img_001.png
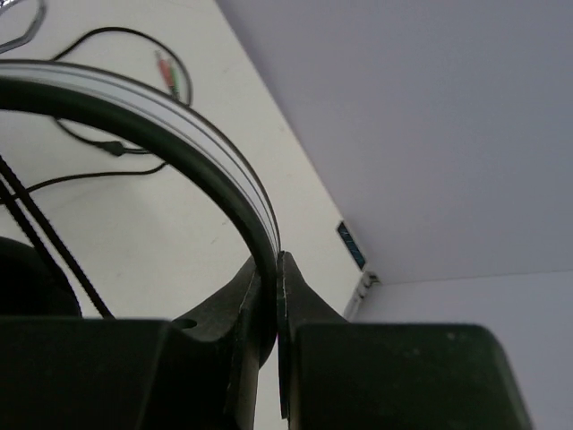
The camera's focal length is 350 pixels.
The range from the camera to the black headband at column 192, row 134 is eleven centimetres.
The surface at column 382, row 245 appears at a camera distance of sixty-nine centimetres.
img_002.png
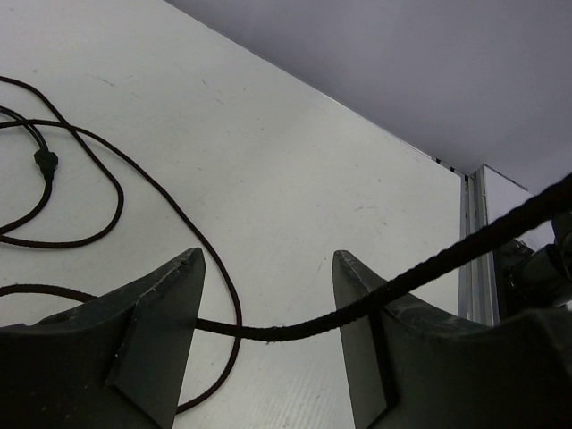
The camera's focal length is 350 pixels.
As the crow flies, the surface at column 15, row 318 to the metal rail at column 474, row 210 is fifty-seven centimetres.
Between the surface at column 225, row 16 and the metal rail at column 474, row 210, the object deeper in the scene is the surface at column 225, row 16.
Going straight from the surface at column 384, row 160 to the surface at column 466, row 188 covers seventeen centimetres.
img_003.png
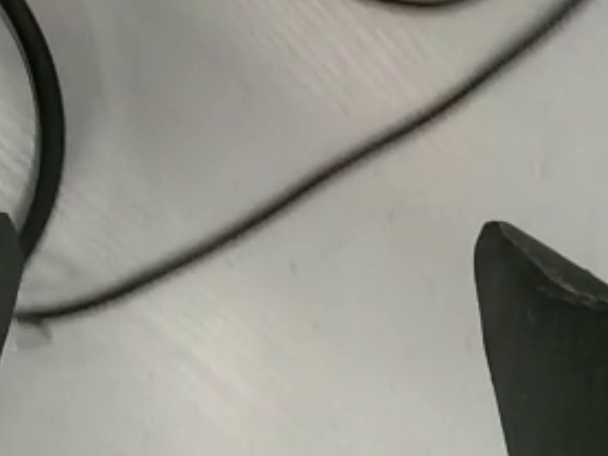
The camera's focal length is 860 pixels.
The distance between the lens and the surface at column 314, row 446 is thirty-three centimetres.
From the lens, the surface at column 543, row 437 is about twelve centimetres away.
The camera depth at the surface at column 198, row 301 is thirty centimetres.
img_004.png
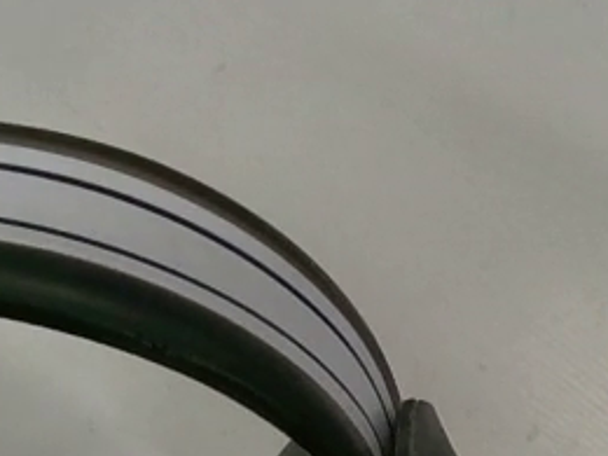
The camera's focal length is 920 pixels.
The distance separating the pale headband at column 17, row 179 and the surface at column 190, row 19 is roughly forty-five centimetres.
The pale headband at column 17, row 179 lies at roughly ten centimetres from the camera.
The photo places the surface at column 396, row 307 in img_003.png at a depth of thirty-two centimetres.
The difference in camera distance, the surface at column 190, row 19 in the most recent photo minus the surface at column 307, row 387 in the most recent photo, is forty-three centimetres.
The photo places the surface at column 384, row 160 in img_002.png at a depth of fifty-three centimetres.
